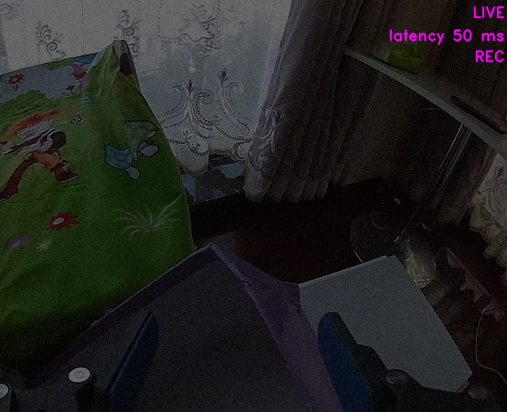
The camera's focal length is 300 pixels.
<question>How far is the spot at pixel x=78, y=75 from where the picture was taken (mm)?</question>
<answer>Approx. 525 mm.</answer>
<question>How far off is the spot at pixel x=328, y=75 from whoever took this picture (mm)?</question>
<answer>Approx. 826 mm.</answer>
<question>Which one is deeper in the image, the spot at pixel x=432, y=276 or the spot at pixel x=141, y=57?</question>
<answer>The spot at pixel x=432, y=276.</answer>
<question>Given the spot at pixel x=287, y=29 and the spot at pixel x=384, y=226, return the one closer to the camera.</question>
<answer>The spot at pixel x=287, y=29.</answer>
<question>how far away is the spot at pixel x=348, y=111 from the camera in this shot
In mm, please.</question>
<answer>Approx. 988 mm.</answer>
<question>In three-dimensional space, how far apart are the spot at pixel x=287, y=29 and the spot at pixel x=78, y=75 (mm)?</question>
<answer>Approx. 582 mm.</answer>
